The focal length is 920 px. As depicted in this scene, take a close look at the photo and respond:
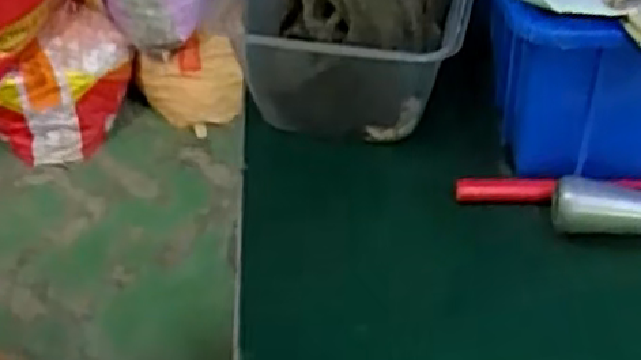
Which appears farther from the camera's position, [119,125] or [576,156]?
[119,125]

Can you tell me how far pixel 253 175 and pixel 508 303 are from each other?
0.134 metres

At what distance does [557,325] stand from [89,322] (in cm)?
118.1

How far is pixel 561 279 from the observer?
1.174 ft

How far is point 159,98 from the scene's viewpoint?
193.4 centimetres

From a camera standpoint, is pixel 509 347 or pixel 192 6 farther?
pixel 192 6

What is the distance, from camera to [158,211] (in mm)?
1589

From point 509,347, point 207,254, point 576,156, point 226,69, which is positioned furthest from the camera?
point 226,69

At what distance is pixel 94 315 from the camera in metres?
1.429

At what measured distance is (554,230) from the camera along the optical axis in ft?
1.196

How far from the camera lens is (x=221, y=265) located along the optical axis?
1503 mm

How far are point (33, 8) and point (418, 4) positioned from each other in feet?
4.592

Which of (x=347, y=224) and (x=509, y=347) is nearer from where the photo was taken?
(x=509, y=347)

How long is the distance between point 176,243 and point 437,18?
3.846 ft

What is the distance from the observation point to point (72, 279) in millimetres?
1538

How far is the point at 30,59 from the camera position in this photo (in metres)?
1.733

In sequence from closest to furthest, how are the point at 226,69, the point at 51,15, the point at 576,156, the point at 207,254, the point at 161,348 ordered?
1. the point at 576,156
2. the point at 161,348
3. the point at 207,254
4. the point at 226,69
5. the point at 51,15

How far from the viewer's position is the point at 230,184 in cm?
171.3

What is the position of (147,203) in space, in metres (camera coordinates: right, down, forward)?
(-0.296, 0.039, 1.581)

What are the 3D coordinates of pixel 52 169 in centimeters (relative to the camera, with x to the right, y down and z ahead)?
(-50.6, -2.1, 173.9)

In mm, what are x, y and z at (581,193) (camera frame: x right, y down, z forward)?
(101, 5, 357)

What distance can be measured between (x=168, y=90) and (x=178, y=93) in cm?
2.6

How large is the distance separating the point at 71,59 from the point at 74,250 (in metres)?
0.466
